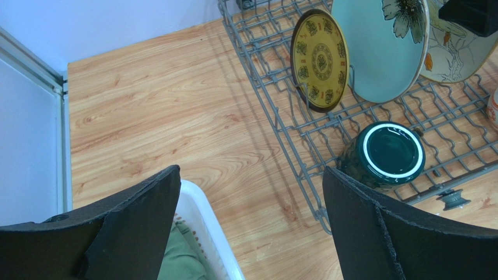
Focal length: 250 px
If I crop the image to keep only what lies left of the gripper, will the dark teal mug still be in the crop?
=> no
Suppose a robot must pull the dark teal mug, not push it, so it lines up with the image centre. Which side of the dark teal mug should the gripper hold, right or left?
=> left
